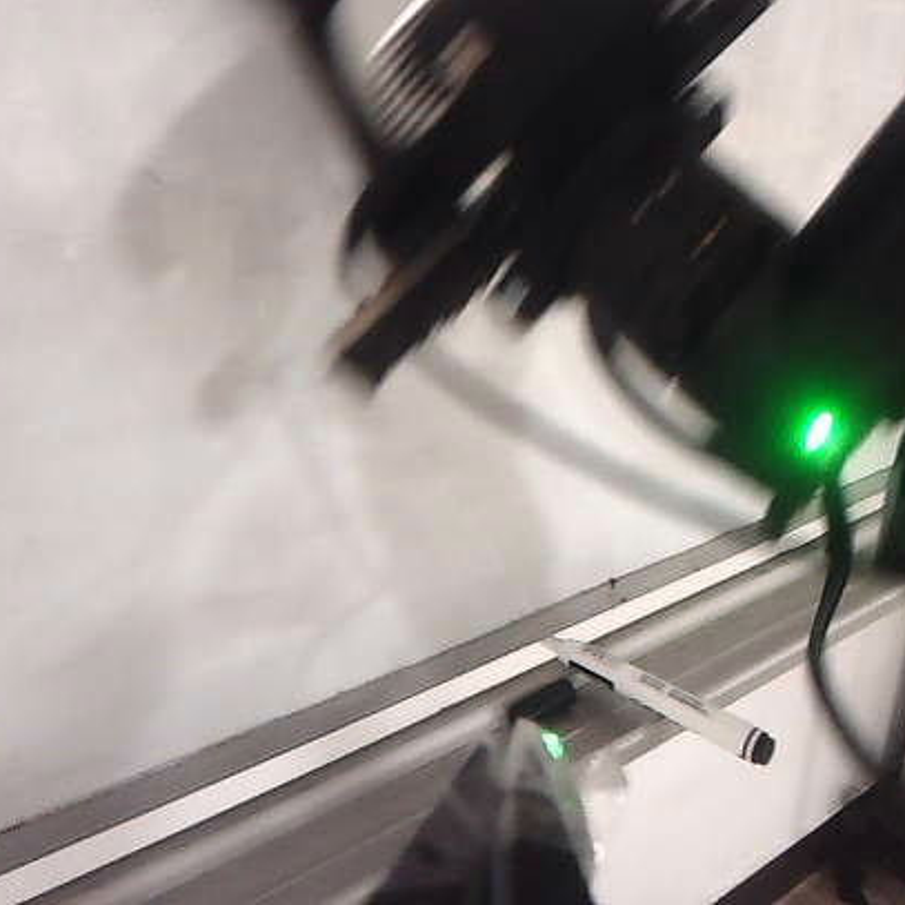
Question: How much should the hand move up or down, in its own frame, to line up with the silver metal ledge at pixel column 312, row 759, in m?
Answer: 0.27 meters down

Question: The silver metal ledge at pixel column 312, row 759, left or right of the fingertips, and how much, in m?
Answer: 0.11 meters to the left

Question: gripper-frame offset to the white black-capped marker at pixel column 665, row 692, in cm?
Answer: 4 centimeters to the right / 28 centimeters down / 28 centimeters forward

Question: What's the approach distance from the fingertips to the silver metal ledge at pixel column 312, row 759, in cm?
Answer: Approx. 23 centimeters

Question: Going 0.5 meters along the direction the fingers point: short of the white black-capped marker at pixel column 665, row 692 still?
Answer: No

